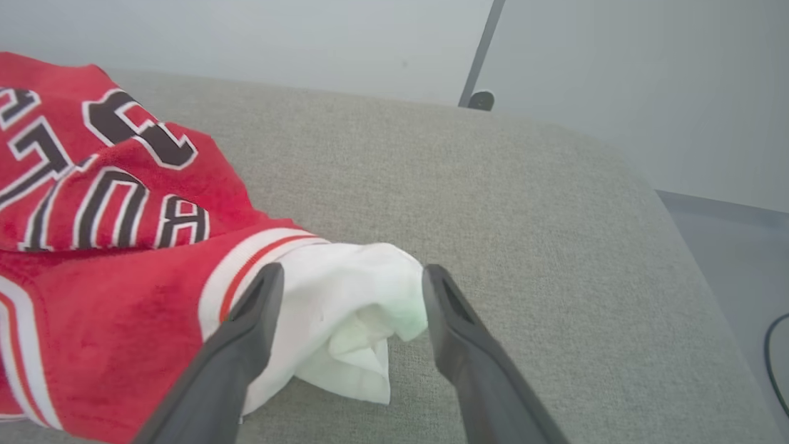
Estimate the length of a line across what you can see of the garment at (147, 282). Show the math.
Actual span: about 15.6 cm
Opposite edges: (119, 443), (176, 125)
Apparent span = sqrt((176 - 119)^2 + (443 - 125)^2) = 323 px
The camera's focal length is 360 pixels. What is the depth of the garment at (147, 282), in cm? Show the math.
Depth = focal length * actual span / apparent span = 360 * 15.6 / 323 = 17.4 cm
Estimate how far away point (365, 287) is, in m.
0.134
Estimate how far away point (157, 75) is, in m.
0.384
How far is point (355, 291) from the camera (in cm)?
13.5
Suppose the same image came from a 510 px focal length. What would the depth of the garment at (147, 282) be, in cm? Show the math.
Depth = focal length * actual span / apparent span = 510 * 15.6 / 323 = 24.6 cm
